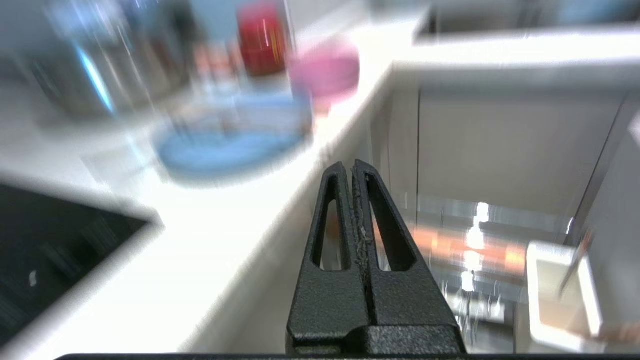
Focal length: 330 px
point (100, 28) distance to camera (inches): 18.2
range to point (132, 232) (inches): 11.5
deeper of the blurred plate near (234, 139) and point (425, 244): point (425, 244)
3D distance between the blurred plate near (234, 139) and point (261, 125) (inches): 1.5
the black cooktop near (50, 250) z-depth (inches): 11.3
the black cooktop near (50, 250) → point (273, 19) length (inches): 18.0
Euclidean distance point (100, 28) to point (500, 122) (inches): 26.7
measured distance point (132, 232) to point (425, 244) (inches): 18.6
